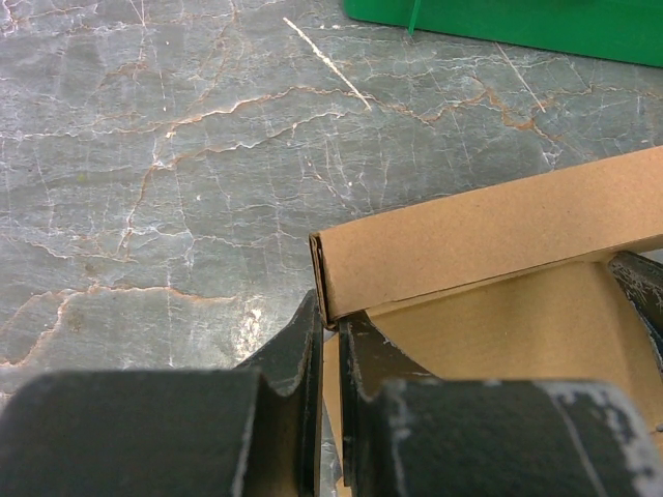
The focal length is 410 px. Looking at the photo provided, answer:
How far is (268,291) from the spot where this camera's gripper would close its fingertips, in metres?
0.051

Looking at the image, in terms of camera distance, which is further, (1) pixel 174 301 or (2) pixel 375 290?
(1) pixel 174 301

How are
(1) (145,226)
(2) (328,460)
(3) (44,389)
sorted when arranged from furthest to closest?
(1) (145,226), (2) (328,460), (3) (44,389)

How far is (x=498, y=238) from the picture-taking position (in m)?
0.110

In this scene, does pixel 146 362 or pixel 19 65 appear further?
pixel 19 65

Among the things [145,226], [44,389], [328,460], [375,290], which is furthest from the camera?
[145,226]

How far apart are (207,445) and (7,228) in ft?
0.716

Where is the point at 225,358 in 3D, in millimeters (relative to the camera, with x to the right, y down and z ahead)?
(-51, 50, 185)

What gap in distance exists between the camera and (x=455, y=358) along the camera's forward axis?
183 mm

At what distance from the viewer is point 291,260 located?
0.633ft

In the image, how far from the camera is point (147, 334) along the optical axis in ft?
0.613

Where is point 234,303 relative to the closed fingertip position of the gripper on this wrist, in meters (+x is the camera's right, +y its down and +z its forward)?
(-0.046, 0.006, 0.040)

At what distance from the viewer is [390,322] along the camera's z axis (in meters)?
0.185

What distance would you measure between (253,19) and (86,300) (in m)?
0.166

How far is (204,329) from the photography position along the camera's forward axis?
18.7cm

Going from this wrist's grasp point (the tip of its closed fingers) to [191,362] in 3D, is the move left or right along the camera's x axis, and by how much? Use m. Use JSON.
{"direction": "left", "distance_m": 0.065}

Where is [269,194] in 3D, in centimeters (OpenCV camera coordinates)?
(-3.3, -2.7, 19.8)

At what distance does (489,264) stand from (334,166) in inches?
4.40

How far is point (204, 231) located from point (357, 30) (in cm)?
13.2

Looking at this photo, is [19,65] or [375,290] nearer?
[375,290]

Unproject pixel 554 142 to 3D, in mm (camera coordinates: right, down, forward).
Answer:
(109, -54, 203)

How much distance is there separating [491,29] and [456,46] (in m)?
0.019

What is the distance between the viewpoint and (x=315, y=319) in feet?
0.379

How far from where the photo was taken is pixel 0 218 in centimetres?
19.6

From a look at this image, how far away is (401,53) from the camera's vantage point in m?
0.211

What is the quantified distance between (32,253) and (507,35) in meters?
0.257

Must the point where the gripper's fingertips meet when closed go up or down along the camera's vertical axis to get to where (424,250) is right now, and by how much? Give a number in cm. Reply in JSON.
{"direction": "up", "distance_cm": 1.9}
